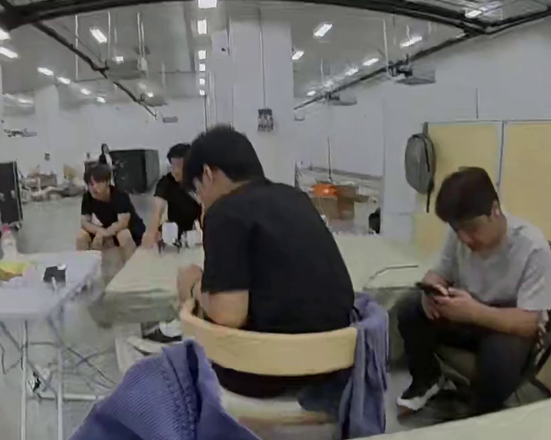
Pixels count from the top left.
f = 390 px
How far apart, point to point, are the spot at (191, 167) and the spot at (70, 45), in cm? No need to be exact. 697 centimetres
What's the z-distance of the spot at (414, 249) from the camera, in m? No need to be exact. 2.65 metres
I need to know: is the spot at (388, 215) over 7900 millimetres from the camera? no
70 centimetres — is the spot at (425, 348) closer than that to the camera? no
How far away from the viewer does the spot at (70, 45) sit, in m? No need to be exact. 6.22 metres
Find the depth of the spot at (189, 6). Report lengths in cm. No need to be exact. 630 centimetres
